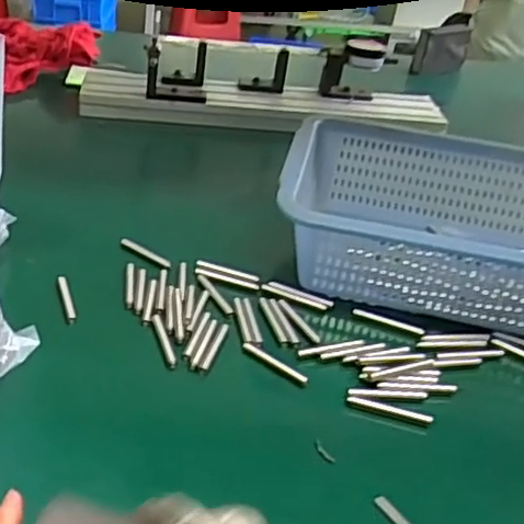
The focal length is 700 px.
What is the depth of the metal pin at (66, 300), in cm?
58.8
